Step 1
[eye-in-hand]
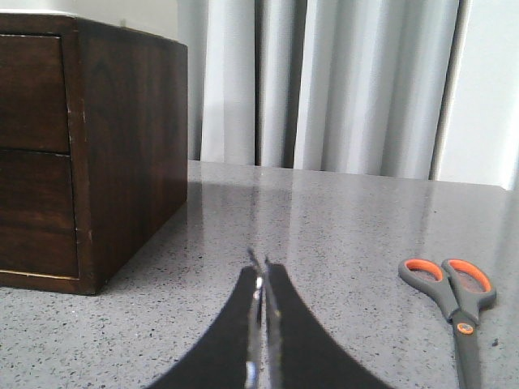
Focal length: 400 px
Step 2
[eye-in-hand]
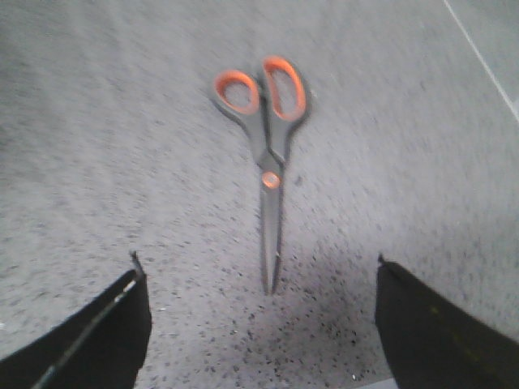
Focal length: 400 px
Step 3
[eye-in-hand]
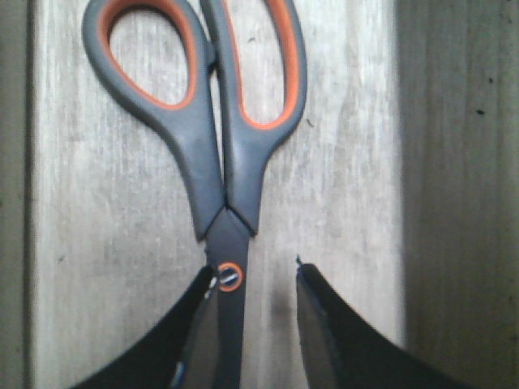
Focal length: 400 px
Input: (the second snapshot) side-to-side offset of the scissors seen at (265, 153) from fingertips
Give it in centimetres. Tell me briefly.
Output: Best guess: 0.4 centimetres to the right.
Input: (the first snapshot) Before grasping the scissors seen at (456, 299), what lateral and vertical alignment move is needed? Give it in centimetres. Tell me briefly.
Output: I'd say 16.3 centimetres to the right and 13.5 centimetres down.
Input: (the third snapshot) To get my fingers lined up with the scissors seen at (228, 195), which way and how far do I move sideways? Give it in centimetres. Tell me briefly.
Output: My estimate is 1.3 centimetres to the left.
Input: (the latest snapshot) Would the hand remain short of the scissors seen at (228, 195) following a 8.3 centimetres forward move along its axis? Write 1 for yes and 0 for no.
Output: 0
